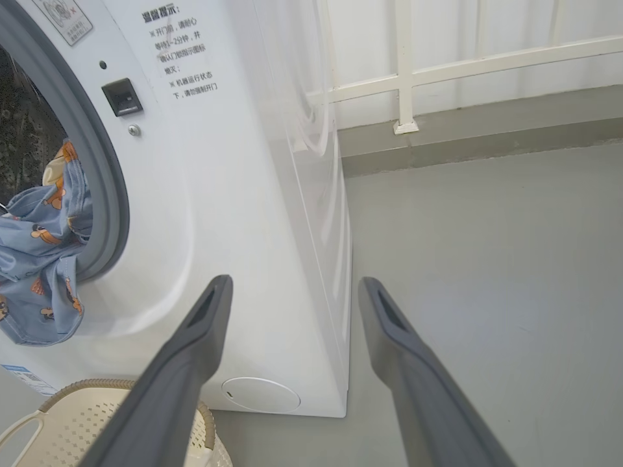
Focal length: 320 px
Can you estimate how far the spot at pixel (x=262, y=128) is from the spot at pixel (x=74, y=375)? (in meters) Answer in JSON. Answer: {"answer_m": 0.498}
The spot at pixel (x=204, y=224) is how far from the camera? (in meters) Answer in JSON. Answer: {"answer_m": 0.231}
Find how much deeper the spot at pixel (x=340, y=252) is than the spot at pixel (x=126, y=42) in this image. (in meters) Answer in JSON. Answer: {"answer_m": 0.312}
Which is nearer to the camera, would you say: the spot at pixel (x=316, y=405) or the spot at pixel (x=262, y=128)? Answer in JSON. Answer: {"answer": "spot at pixel (x=262, y=128)"}
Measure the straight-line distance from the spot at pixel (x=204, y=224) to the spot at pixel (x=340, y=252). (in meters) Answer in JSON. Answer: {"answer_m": 0.272}
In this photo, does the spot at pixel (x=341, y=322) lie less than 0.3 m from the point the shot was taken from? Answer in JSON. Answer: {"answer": false}
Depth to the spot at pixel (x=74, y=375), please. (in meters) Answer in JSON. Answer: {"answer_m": 0.440}
